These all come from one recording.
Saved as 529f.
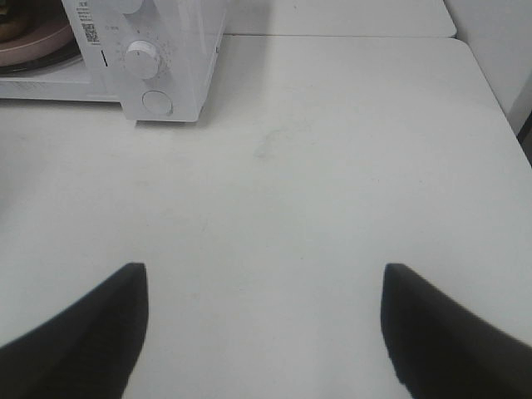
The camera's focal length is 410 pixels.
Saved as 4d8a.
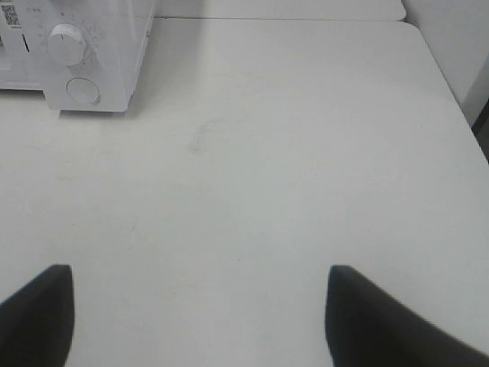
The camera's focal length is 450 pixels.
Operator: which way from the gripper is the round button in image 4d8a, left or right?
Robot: left
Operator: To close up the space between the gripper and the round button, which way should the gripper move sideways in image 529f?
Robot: left
